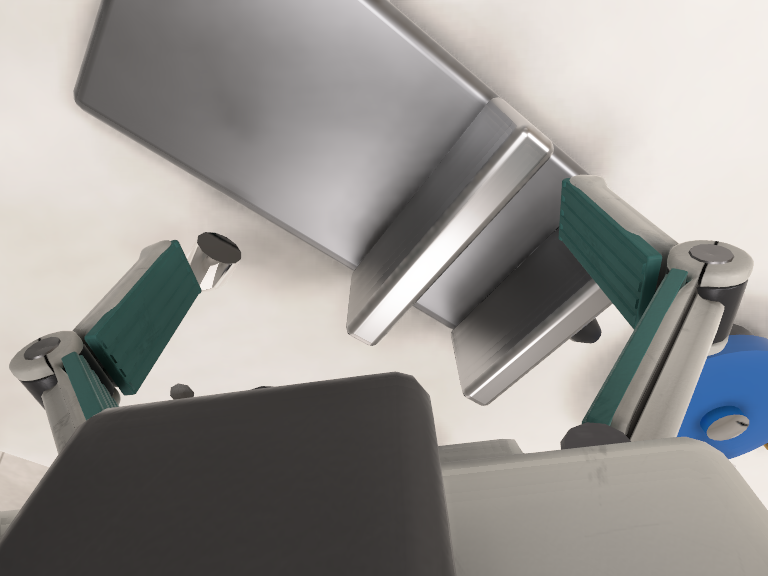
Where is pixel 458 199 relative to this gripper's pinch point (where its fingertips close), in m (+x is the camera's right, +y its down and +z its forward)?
(0.037, -0.018, 0.016)

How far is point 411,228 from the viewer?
21.8 centimetres

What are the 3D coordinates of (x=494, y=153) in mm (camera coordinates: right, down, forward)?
(45, -54, 179)

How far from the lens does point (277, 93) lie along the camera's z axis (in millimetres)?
218

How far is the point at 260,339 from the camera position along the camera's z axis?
1.093 ft

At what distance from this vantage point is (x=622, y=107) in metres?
0.243

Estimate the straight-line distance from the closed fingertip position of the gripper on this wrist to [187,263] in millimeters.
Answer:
72

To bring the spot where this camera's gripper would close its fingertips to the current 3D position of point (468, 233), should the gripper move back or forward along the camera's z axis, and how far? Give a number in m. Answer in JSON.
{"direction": "forward", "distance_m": 0.023}

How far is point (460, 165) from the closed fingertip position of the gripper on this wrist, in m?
0.064

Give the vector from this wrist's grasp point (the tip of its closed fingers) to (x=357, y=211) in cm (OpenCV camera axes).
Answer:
(-0.9, -2.4, 8.1)

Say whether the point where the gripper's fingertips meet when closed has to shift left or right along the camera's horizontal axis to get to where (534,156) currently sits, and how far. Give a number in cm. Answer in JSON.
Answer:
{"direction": "right", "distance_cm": 6.5}

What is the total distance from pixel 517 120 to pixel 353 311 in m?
0.117

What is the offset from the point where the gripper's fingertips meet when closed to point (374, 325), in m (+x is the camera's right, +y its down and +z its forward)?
(0.001, 0.038, 0.051)

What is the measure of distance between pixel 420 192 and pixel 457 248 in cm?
5.1

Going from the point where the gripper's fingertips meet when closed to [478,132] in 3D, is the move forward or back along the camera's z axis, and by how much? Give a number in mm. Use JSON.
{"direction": "forward", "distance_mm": 34}

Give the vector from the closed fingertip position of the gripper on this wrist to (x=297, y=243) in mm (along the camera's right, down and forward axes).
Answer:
(-51, -9, 117)

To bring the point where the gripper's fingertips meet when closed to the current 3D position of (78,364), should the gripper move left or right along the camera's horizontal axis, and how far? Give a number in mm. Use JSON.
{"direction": "left", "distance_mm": 72}

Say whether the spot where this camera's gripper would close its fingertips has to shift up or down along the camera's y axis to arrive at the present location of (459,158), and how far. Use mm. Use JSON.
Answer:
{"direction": "up", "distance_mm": 42}

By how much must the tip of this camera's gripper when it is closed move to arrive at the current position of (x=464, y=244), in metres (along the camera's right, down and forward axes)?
(0.042, 0.000, 0.026)
